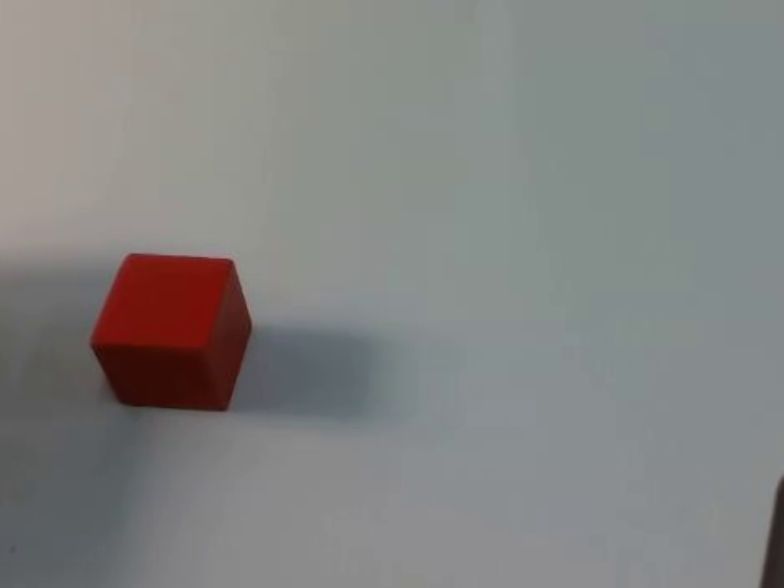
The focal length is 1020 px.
### I need the width of the red cube. (in centimeters) Reply in plain English.
Edge to edge, the red cube spans 6.8 centimeters.

### How far is the red cube from where the picture was taken? (in centimeters) Reply in plain English.
Looking through the camera, the red cube is about 42.5 centimeters away.

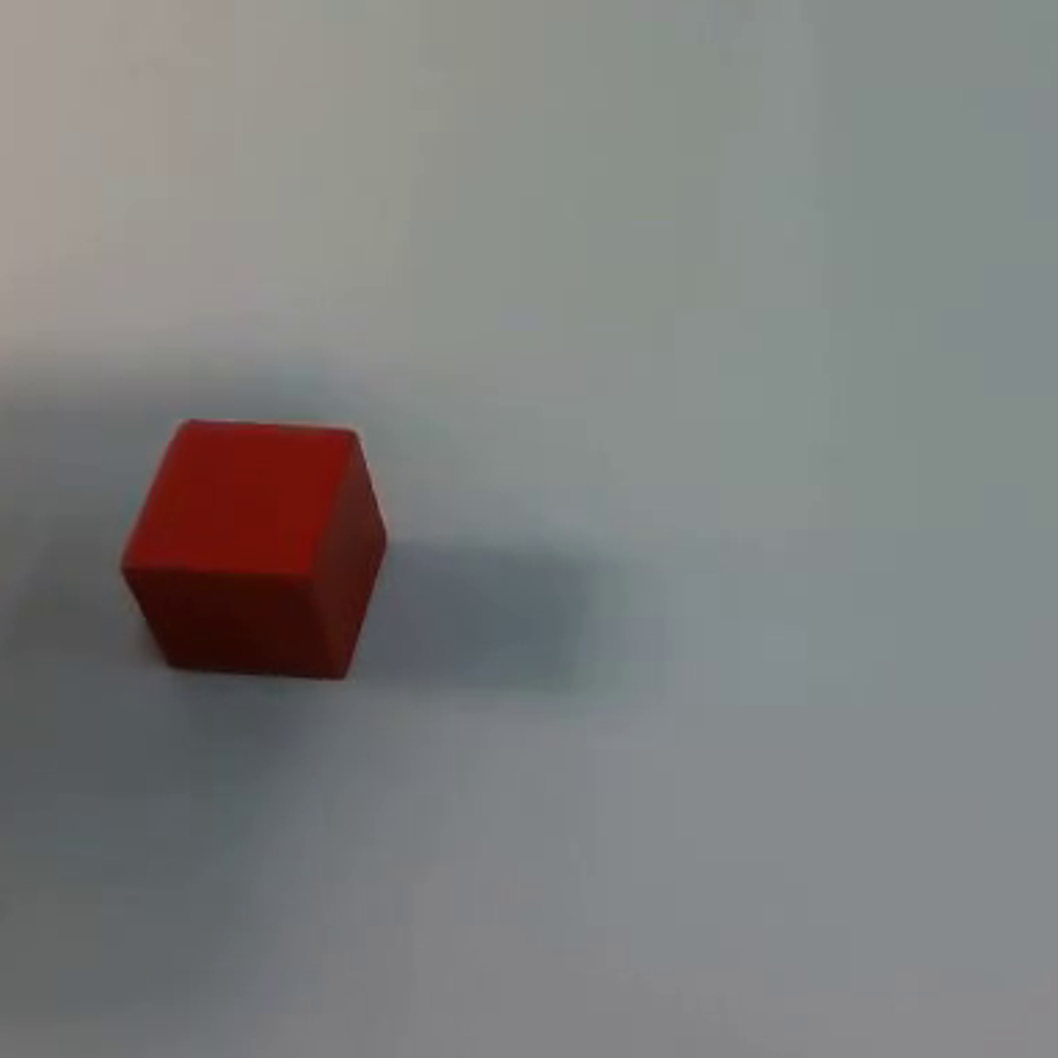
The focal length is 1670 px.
### How far is the red cube from where the picture was taken? (in centimeters) Reply in plain English.
Looking through the camera, the red cube is about 42.8 centimeters away.

